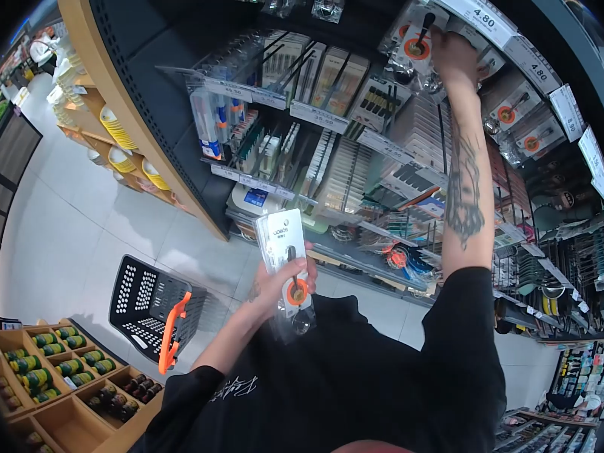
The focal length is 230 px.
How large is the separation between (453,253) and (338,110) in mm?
589

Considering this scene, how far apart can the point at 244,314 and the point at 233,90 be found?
382 millimetres

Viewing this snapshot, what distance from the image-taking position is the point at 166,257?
142.9 cm

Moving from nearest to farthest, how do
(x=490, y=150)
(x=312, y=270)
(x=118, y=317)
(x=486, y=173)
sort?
(x=486, y=173) < (x=312, y=270) < (x=490, y=150) < (x=118, y=317)

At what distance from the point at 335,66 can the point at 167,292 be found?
1.514m

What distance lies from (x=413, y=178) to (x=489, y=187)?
0.289 m

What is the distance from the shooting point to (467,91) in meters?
0.214

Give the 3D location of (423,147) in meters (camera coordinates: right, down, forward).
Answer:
(0.263, -0.177, 0.441)

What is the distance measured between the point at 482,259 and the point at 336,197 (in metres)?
0.574

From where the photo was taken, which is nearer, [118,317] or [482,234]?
[482,234]

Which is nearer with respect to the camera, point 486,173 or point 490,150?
point 486,173

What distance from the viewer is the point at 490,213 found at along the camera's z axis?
0.772 ft

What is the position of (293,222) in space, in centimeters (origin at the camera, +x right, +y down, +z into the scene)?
(-1.2, -0.7, 35.3)

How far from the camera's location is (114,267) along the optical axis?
1350 mm

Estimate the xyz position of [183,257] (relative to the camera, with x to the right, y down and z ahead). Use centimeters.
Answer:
(-81.8, 20.6, 144.7)

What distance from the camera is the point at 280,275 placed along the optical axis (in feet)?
1.070

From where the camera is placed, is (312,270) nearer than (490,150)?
Yes

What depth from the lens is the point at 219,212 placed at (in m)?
1.117

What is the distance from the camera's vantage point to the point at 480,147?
0.737 feet

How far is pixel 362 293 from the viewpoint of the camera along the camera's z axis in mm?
1545

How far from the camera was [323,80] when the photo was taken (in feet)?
1.873

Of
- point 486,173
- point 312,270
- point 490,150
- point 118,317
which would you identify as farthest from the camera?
point 118,317

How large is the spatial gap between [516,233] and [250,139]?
2.786ft
